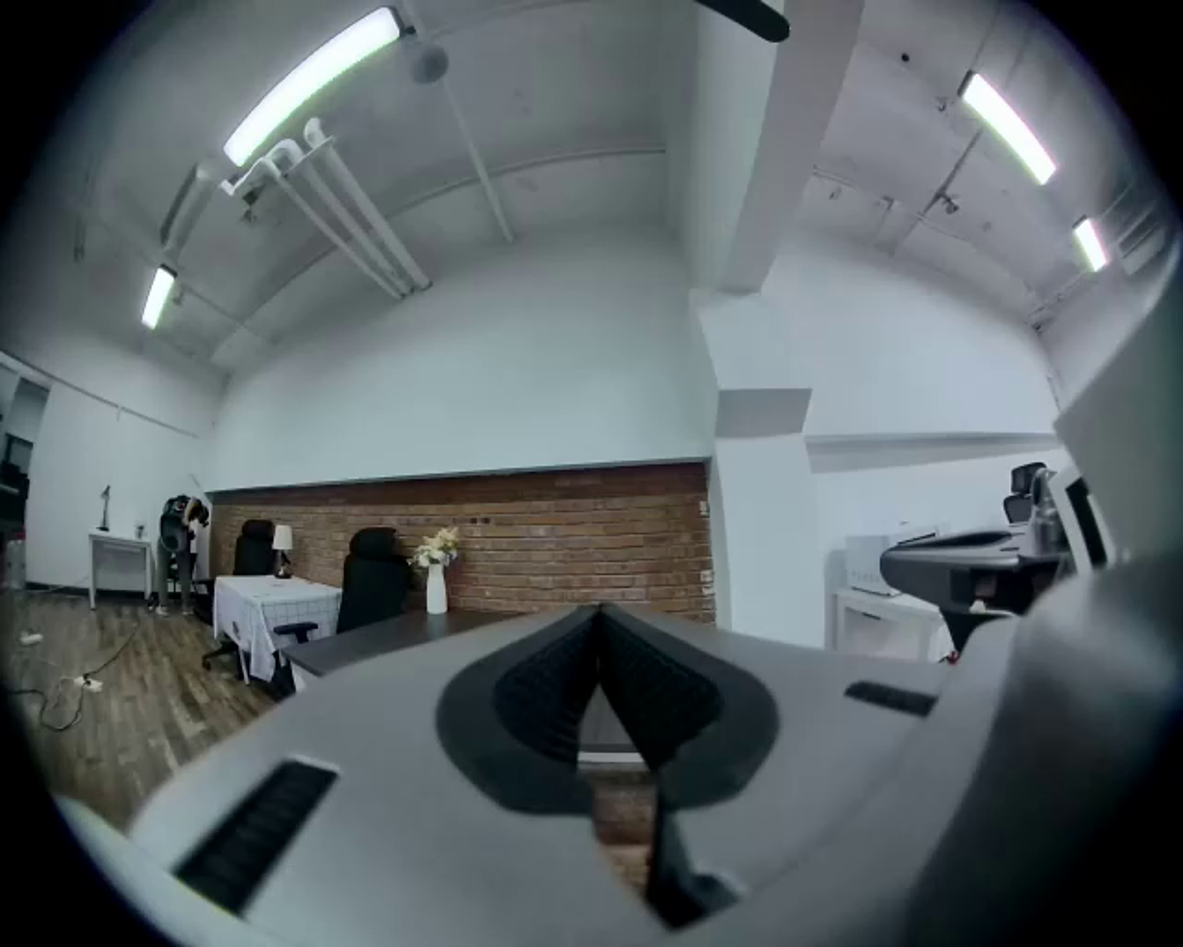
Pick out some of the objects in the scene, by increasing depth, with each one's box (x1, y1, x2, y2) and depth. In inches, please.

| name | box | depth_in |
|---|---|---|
| white vase with flowers | [409, 527, 458, 614] | 45.1 |
| black office chair | [274, 527, 412, 644] | 46.4 |

